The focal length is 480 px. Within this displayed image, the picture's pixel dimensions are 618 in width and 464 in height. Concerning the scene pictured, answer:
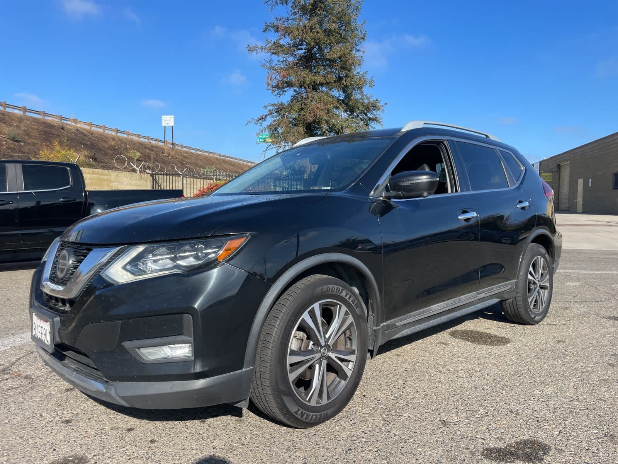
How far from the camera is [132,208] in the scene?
2.92m

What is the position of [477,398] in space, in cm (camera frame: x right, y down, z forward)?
(105, 104, 298)

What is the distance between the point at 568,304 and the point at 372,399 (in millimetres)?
3689

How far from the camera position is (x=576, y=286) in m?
6.63

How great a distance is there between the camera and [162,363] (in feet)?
7.15

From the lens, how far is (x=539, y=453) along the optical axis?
7.73ft

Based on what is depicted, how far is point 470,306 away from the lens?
12.4ft

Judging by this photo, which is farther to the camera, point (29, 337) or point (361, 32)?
point (361, 32)

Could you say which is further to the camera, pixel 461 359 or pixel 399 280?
pixel 461 359

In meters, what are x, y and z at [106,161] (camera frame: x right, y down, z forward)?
(-20.52, -7.16, 48.47)

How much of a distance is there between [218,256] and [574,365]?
2.88 metres

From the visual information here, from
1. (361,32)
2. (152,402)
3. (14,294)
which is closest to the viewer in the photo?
(152,402)

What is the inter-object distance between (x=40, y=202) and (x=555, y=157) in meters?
41.3

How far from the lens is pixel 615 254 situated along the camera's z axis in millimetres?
10641

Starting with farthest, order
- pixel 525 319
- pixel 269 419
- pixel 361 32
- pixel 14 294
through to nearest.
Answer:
pixel 361 32 → pixel 14 294 → pixel 525 319 → pixel 269 419

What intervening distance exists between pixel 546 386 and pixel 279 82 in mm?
16018

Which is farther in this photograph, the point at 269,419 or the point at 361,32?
the point at 361,32

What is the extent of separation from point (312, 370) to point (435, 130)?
2.21 metres

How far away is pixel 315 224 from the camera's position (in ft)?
8.50

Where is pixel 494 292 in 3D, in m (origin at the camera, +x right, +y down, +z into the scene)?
(1.58, 0.51, 4.06)

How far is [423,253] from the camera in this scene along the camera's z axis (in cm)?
320

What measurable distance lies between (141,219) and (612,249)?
12.4 m

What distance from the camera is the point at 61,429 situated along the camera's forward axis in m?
2.61
